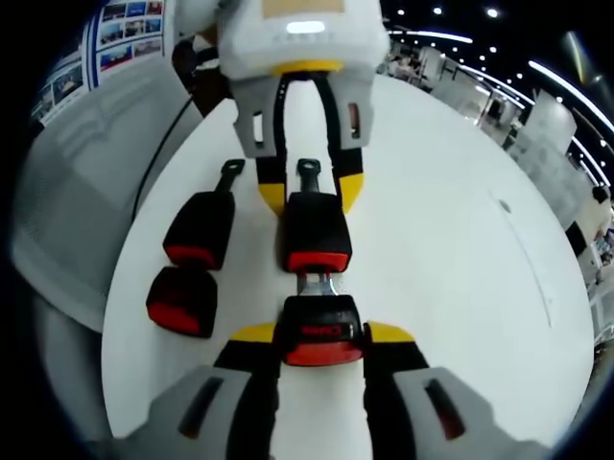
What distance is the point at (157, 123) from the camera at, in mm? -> 242
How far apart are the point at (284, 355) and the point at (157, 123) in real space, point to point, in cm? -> 40
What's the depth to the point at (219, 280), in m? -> 0.15
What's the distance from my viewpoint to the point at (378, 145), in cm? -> 32
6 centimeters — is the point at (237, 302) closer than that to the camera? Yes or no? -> No.
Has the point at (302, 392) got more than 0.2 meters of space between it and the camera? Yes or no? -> No.
